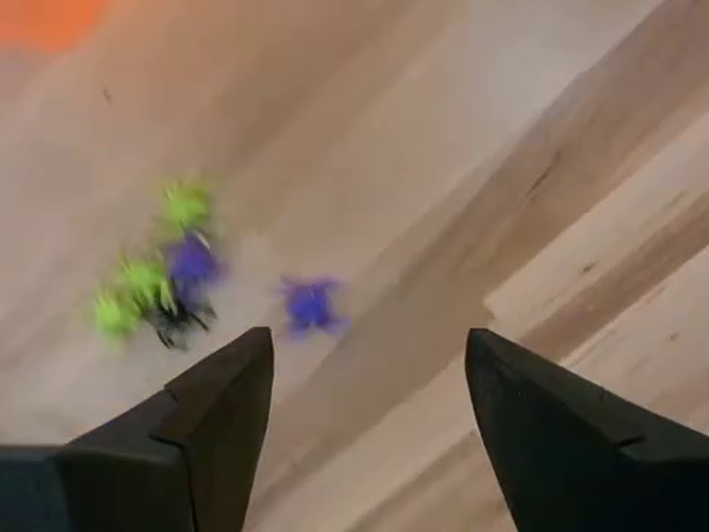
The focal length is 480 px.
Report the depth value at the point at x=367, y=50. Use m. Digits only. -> 0.174
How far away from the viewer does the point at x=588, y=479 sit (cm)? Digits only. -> 6.6
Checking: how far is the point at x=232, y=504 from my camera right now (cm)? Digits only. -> 7.6
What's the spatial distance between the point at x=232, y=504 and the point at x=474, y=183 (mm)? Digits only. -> 146
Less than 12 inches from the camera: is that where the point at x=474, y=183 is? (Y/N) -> Y
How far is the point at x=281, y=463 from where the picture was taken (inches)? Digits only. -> 8.0
